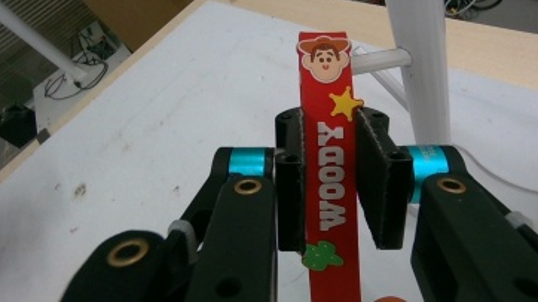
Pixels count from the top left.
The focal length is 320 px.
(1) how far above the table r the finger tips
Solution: 14.5 centimetres.
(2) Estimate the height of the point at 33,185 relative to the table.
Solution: 0.0 centimetres.
